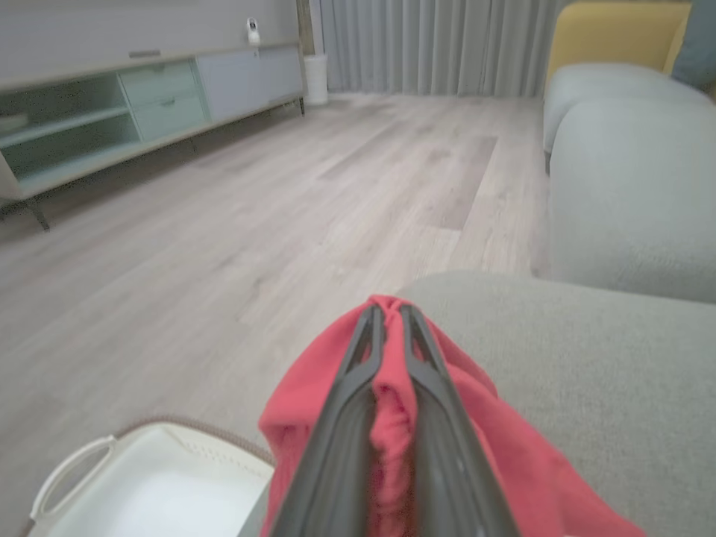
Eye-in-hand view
Of the spot at (214, 233) and the spot at (350, 119), the shallower in depth is the spot at (214, 233).
In camera coordinates, the spot at (688, 265) has a depth of 0.43 m.
The spot at (655, 98) is at a depth of 1.15 m.
For the spot at (450, 51) versus the spot at (139, 250), closer to the camera is the spot at (139, 250).
The picture puts the spot at (42, 391) at a depth of 0.79 m.
